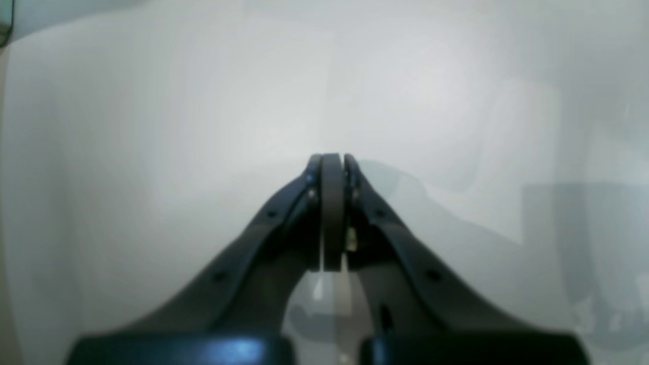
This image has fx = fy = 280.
> What distance separates the point at (71, 121) from the camera?
Depth: 178 millimetres.
> Please determine how far apart the point at (539, 257) and the point at (153, 253) are.
About 186 millimetres, straight-line.
> Length of the straight line joining the point at (244, 42) and the point at (623, 162)?
I get 161 millimetres.
> Depth check: which is nearer the camera, the point at (623, 162) or the point at (153, 253)?
The point at (623, 162) is nearer the lens.
> What depth would a depth sensor at the camera report for the point at (204, 130)?
The camera is 144 millimetres from the point at (204, 130).
> Given 200 millimetres, is the point at (330, 71) nearer the camera than that?
Yes.
> What's nearer the camera in this picture, the point at (539, 257) or the point at (244, 42)?
The point at (539, 257), I think.
